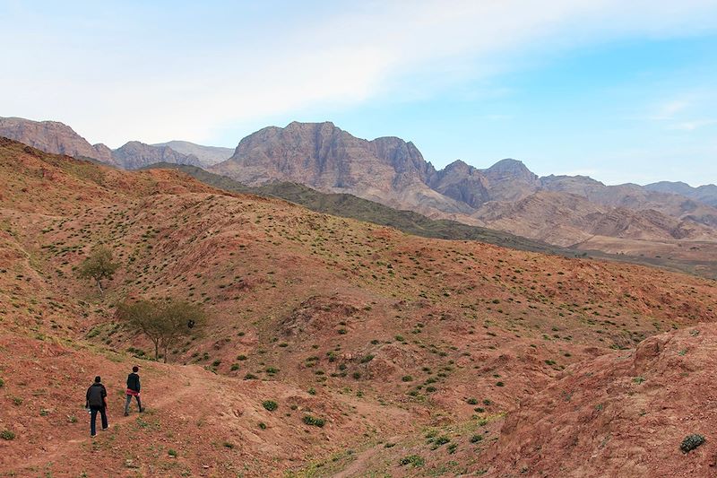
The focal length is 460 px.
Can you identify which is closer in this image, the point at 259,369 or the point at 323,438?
the point at 323,438

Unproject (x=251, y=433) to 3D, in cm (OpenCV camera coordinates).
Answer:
(-564, 1025, 2406)

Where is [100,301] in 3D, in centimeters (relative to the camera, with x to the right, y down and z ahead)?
(-3255, 793, 5769)

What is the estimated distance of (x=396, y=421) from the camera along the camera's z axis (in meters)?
30.2

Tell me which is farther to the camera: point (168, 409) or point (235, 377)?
point (235, 377)

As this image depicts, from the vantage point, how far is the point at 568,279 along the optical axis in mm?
68875

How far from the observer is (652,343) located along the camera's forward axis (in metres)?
15.4

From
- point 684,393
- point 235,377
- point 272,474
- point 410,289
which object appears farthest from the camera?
point 410,289

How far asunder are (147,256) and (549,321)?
2257 inches

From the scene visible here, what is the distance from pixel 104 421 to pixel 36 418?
276cm

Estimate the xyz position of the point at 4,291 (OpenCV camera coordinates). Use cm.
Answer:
(-3721, 546, 4794)

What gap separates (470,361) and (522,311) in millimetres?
20123

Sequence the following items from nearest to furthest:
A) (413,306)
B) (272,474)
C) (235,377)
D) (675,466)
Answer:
(675,466)
(272,474)
(235,377)
(413,306)

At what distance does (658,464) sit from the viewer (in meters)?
10.7

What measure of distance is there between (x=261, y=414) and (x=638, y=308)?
58.6 meters

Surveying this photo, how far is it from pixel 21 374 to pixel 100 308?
3584 cm

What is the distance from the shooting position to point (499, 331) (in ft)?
150

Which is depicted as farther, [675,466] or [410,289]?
[410,289]

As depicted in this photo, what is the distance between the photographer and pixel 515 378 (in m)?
36.0

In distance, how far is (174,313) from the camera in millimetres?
39312

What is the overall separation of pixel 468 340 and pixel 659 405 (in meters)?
31.0

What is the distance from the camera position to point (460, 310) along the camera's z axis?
53.0 m

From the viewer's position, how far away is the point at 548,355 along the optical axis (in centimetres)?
4009
